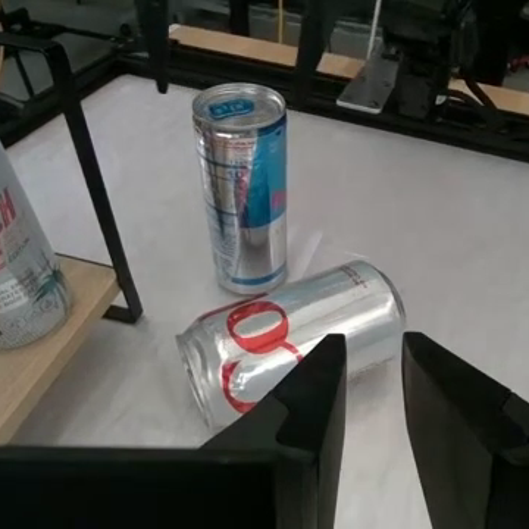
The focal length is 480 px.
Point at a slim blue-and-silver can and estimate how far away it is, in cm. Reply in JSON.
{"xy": [238, 109], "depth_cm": 26.1}
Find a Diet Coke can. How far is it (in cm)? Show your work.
Pixel: (249, 340)
Opposite edges: (189, 380), (398, 296)
Span in the image = sqrt((398 - 189)**2 + (380 - 296)**2) = 225 px
Actual span ~ 12.2 cm
Distance from the camera = focal length * actual span / span in the image = 480 * 12.2 / 225 = 26.0 cm
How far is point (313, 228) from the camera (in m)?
0.41
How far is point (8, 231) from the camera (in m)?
0.21
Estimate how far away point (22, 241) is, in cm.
22.0
